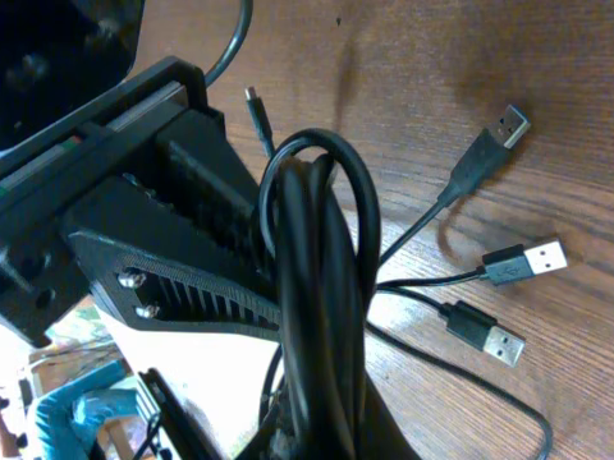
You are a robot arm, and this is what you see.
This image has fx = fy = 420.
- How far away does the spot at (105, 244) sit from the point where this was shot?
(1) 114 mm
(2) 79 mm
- 1
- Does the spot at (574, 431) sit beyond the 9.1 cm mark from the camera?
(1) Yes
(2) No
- 1
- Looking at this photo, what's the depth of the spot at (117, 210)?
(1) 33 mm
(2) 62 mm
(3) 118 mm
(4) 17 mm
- 3
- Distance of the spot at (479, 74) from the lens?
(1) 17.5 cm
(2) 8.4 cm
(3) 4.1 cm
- 1
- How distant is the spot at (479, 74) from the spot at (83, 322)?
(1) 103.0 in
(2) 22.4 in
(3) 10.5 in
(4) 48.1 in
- 1
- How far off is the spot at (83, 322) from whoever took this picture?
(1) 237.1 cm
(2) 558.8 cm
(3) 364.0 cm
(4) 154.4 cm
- 1
